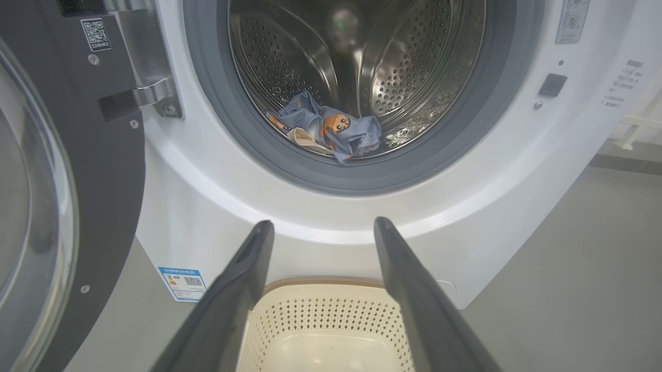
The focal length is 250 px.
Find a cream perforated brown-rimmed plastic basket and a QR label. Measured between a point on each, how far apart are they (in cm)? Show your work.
Cream perforated brown-rimmed plastic basket: pixel (322, 327), depth ~ 44.6 cm
QR label: pixel (93, 25), depth ~ 15.5 cm
Offset in the image plane ~ 39.4 cm
Depth offset = 44.6 - 15.5 = 29.1 cm
Distance = sqrt(offset in the image plane**2 + depth offset**2) = sqrt(39.4**2 + 29.1**2) = 49.0 cm
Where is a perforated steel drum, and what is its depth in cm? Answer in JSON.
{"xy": [380, 56], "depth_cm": 52.7}
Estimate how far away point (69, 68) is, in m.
0.147
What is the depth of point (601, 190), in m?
0.919
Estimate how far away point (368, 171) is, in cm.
32.7
